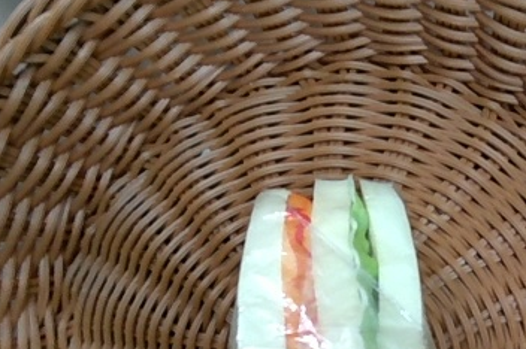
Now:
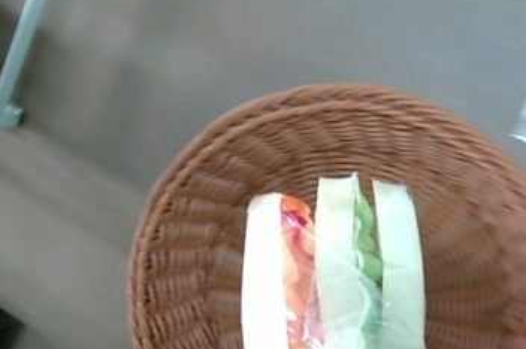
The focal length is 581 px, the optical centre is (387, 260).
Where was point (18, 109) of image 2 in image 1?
out of view
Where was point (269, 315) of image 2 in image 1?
moved
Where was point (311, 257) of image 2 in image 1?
moved
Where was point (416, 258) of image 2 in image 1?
moved
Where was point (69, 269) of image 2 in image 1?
out of view
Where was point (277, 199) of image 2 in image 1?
moved
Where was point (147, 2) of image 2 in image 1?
out of view
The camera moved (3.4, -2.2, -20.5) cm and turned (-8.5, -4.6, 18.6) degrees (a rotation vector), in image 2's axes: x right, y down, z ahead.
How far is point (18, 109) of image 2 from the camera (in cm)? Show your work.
In image 1: out of view, so can't triangulate
Depth by eye ~ 44.2 cm
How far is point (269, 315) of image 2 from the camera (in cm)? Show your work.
In image 1: it moved, so can't triangulate
Depth by eye ~ 14.7 cm
